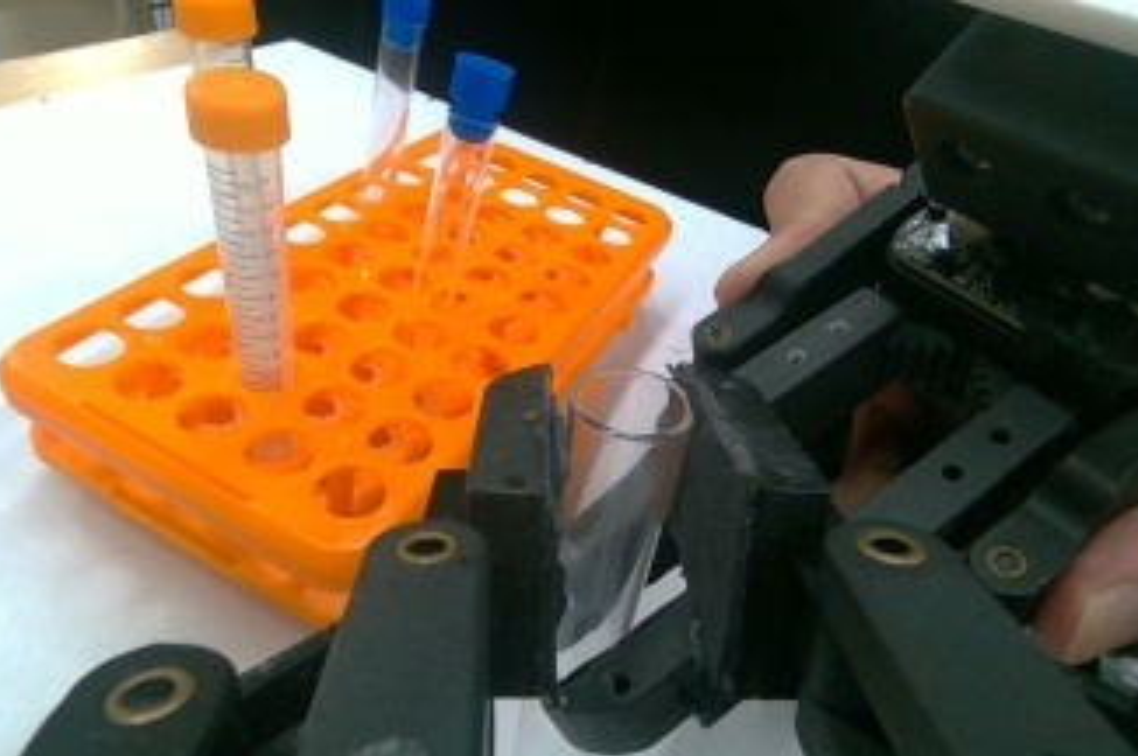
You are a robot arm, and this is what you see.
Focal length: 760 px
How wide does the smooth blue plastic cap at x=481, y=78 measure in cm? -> 1.6
